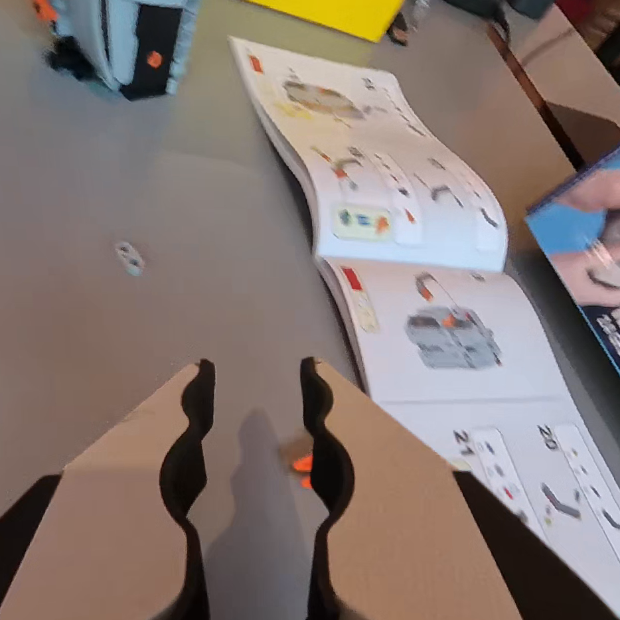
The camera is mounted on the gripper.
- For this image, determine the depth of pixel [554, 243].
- About 318 millimetres.
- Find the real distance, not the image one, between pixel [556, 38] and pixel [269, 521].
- Somewhere around 652 millimetres.
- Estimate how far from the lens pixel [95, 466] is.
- Roughly 89 millimetres.
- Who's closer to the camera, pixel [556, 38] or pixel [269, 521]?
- Looks like pixel [269, 521].
